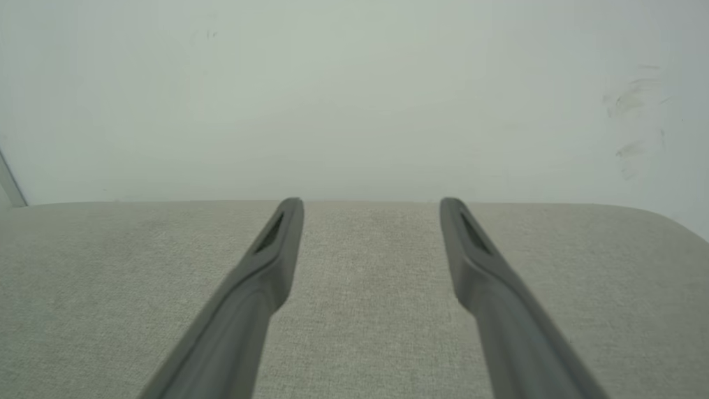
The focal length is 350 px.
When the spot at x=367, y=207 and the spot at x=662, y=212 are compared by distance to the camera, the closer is the spot at x=367, y=207.
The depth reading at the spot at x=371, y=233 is 40.5 centimeters.
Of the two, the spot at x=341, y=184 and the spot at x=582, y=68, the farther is the spot at x=341, y=184.
